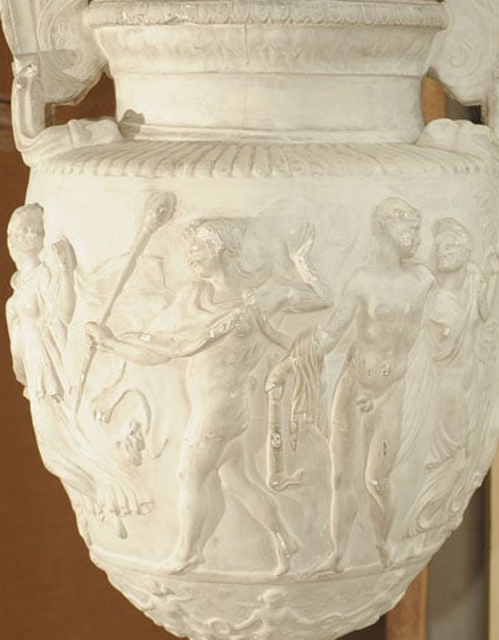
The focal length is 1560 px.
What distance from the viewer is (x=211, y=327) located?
173 cm

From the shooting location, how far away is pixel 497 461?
10.2 ft

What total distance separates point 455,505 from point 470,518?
52.1 inches

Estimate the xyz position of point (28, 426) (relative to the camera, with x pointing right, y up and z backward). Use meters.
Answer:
(-0.39, -0.19, -2.74)

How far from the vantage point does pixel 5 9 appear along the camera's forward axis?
198 centimetres

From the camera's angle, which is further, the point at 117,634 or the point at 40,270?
the point at 117,634

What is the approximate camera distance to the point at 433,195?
1812mm

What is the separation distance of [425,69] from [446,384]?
1.37 feet

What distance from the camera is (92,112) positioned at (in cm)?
288

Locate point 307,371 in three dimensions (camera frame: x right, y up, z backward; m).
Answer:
(0.06, -0.06, -1.75)

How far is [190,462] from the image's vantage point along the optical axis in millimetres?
1769

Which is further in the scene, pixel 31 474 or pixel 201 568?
pixel 31 474

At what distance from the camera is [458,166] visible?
6.08 feet

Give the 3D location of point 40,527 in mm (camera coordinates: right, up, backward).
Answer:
(-372, -370, -2781)

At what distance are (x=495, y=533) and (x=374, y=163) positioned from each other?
4.96 ft

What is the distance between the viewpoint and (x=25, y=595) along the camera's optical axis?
2757 mm

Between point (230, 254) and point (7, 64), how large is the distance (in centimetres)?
112

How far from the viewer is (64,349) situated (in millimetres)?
1849

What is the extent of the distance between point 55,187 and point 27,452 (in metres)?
0.98

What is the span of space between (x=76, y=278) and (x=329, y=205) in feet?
1.02

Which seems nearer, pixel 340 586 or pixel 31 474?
pixel 340 586
